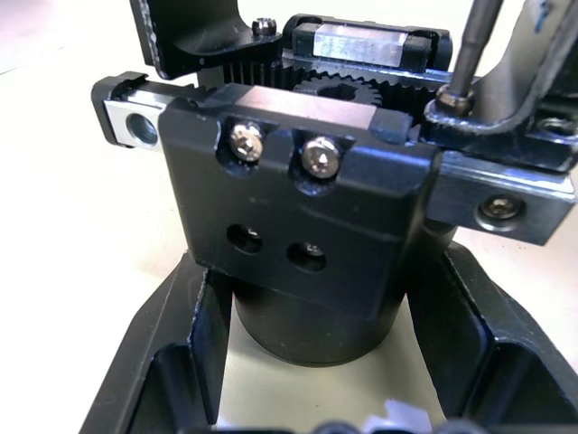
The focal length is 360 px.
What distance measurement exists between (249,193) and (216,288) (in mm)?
29

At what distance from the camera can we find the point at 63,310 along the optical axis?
9.9 cm

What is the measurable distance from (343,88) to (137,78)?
39mm

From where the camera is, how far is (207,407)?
2.56 inches

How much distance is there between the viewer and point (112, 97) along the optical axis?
0.07 meters

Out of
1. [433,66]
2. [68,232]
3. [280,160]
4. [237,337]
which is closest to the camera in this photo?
[280,160]

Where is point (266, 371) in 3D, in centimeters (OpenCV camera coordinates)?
(-0.5, 3.9, 8.7)

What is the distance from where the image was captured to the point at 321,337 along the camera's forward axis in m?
0.07

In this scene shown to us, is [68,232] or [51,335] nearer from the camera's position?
[51,335]

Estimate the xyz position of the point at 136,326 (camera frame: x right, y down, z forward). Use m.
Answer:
(-0.026, 0.020, 0.062)

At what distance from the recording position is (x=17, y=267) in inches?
4.32

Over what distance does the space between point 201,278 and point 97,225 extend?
73mm

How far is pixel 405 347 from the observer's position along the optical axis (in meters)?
0.09

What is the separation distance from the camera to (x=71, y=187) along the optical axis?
138 millimetres

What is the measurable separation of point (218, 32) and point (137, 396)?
6.5cm

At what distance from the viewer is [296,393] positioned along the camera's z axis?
84 millimetres

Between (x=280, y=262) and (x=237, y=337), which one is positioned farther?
(x=237, y=337)

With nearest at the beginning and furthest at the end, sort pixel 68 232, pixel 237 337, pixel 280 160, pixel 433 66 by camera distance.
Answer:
pixel 280 160
pixel 433 66
pixel 237 337
pixel 68 232

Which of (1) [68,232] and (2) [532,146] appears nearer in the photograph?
(2) [532,146]

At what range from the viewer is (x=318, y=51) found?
0.07 m

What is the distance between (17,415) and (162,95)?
0.256 ft

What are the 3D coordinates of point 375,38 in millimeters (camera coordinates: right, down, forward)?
(18, -35, 72)
